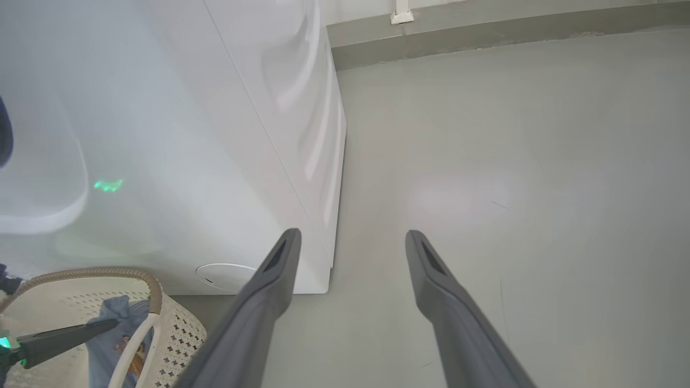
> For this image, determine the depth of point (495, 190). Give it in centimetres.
42.2 cm
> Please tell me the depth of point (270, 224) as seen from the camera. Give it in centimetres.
23.3 cm
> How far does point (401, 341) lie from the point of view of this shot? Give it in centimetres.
30.8 cm
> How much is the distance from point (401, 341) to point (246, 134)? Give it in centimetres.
28.4 cm
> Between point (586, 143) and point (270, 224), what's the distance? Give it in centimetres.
54.5 cm
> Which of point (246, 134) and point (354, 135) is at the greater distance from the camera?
point (354, 135)
